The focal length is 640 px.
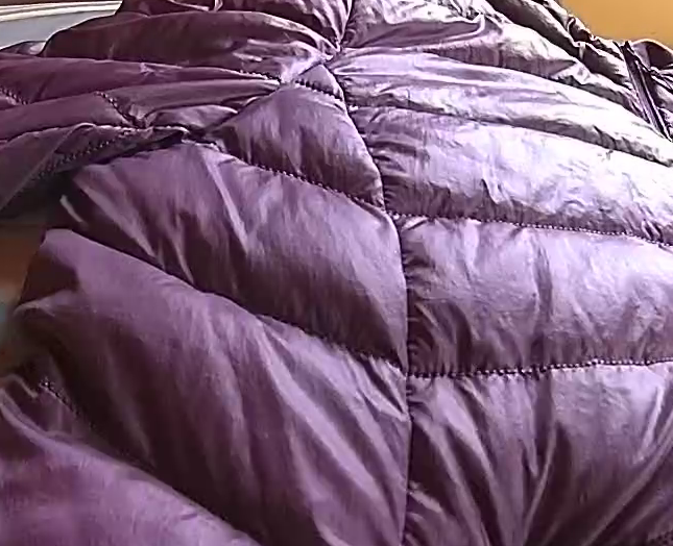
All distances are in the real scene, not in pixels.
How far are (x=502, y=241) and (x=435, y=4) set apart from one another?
17.1 centimetres

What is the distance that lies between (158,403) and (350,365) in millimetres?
36

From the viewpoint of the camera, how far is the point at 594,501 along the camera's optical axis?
110 mm

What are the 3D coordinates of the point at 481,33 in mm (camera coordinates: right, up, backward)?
(69, 111, -278)

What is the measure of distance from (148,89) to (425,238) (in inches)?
3.62

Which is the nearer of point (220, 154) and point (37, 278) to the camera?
point (37, 278)

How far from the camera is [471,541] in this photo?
0.10 meters

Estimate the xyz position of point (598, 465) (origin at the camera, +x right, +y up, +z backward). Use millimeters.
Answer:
(51, -34, -112)

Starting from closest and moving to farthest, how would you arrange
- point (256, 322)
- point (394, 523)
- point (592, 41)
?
1. point (394, 523)
2. point (256, 322)
3. point (592, 41)

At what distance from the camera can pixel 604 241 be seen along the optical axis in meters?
0.17

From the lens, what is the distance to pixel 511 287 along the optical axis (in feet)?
0.48

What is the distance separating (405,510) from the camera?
0.333 ft

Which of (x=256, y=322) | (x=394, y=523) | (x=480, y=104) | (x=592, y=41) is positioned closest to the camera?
(x=394, y=523)

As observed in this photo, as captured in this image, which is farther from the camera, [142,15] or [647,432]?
[142,15]

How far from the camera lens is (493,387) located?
12.3 cm

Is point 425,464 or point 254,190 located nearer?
point 425,464

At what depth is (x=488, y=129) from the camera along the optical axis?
0.20 m

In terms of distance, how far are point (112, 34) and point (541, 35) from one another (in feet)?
0.68

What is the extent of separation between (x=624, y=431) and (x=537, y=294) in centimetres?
4.0

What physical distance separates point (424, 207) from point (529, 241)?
2.8cm

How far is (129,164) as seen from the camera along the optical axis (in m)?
0.16

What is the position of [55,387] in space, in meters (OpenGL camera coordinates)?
(-0.051, -0.020, -0.108)

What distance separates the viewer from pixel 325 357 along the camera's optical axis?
11.8cm
